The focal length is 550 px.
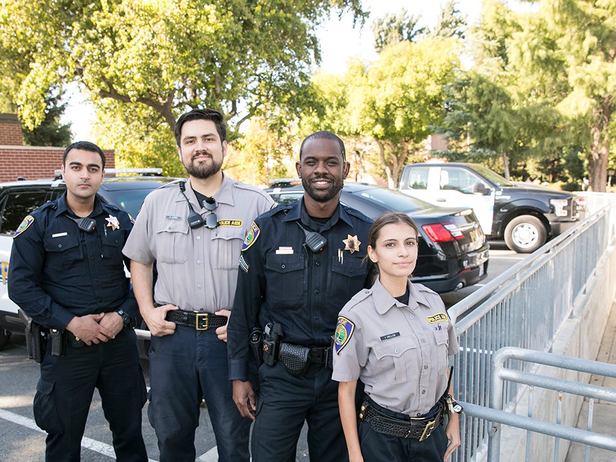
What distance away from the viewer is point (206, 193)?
9.08 feet

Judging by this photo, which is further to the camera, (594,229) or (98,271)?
(594,229)

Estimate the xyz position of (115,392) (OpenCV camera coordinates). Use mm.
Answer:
(-1078, 909, 3019)

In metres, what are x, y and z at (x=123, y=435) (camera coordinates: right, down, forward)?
(-1.04, 1.15, 3.04)

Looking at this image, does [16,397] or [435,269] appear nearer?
[16,397]

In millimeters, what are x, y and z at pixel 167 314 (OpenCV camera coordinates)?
(-687, 411, 2653)

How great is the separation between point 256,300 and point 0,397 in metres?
3.35

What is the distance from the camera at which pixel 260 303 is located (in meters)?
2.45

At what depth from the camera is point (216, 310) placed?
2.64 meters

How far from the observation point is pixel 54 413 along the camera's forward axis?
2812mm

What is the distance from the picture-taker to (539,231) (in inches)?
451

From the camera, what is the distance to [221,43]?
1293 centimetres

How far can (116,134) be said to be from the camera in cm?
1815

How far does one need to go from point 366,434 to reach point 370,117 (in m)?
30.3

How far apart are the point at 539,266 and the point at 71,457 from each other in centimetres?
327

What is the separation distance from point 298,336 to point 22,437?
2751 mm

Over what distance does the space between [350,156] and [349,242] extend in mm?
38114

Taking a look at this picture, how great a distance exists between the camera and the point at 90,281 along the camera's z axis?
118 inches

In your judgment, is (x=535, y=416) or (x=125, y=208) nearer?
(x=535, y=416)

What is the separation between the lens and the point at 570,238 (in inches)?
210

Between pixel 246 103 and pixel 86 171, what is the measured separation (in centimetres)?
1418

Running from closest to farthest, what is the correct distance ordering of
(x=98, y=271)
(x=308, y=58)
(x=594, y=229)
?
1. (x=98, y=271)
2. (x=594, y=229)
3. (x=308, y=58)

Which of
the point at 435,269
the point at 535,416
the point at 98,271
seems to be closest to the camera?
the point at 98,271
